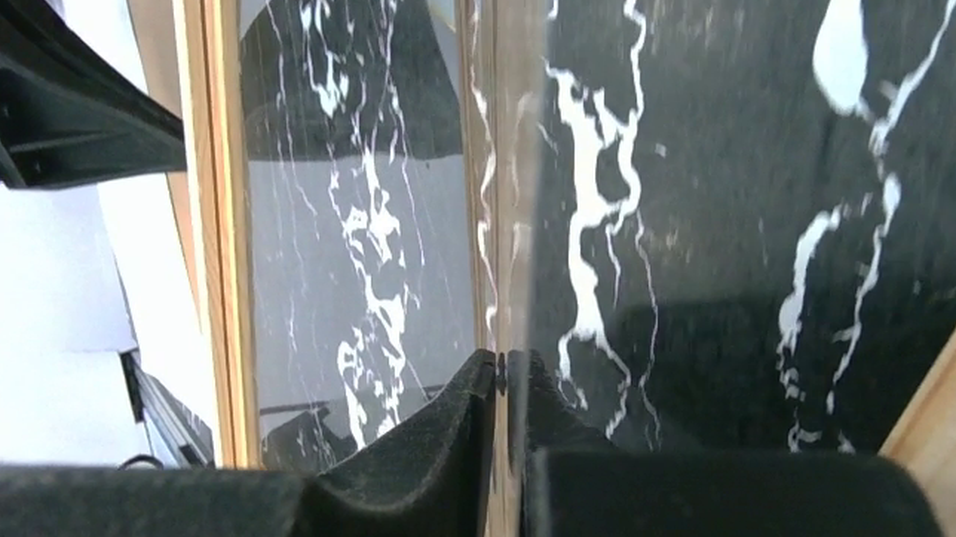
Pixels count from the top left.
remaining fingertip advance to the pane at pixel (364,333) (inches): 2.6
the pane at pixel (364,333) horizontal side vs hand: left
